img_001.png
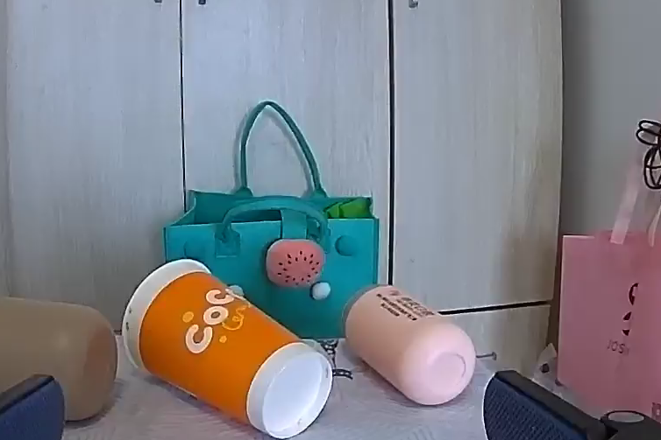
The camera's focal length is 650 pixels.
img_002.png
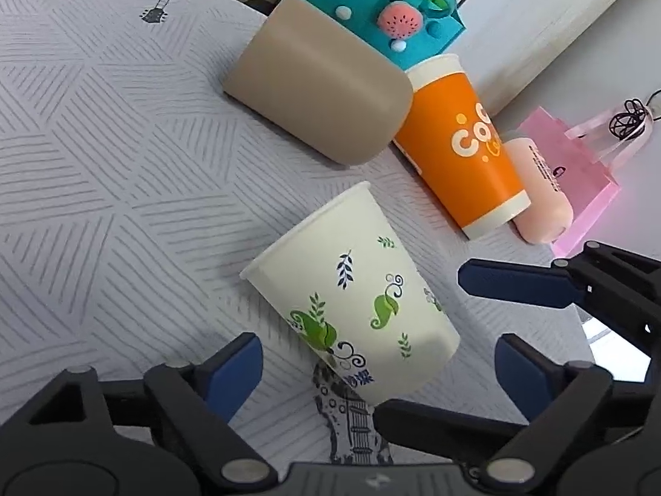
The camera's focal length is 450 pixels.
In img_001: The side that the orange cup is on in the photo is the left.
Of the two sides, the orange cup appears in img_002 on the right.
